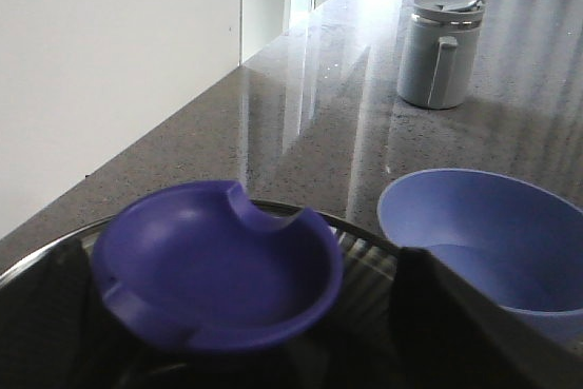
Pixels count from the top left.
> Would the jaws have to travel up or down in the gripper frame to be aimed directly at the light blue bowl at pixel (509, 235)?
Down
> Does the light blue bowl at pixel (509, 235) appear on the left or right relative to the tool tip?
Right
